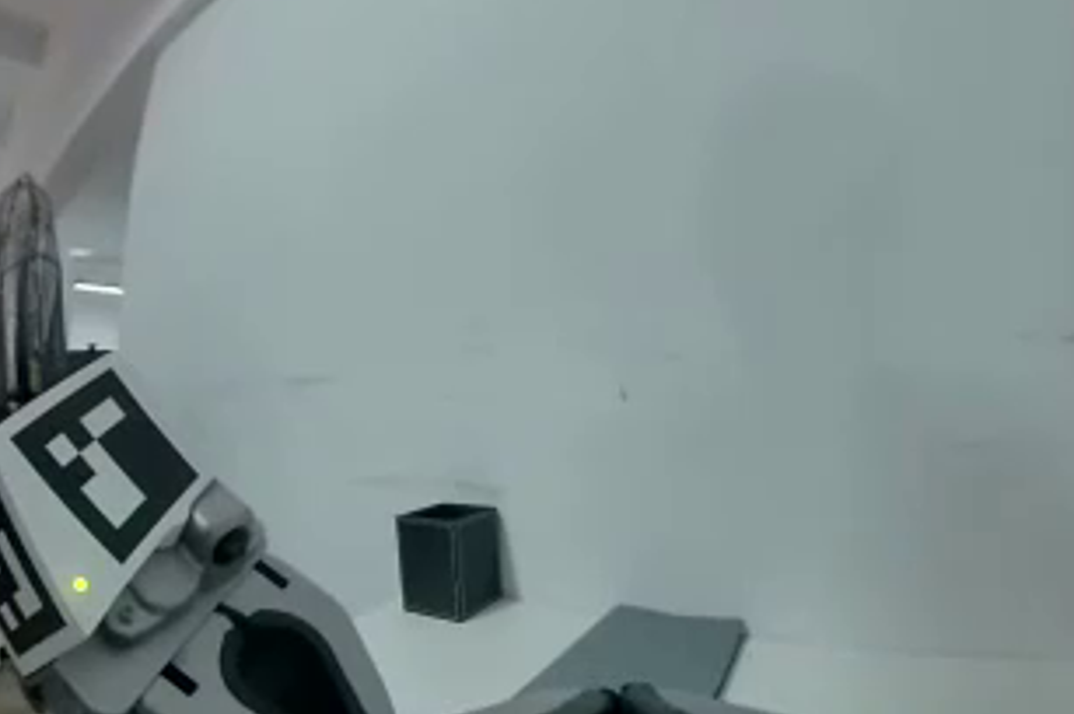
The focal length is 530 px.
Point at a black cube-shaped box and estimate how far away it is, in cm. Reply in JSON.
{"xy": [442, 558], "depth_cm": 59.8}
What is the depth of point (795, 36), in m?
0.502
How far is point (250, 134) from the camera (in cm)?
93.7
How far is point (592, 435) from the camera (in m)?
0.608
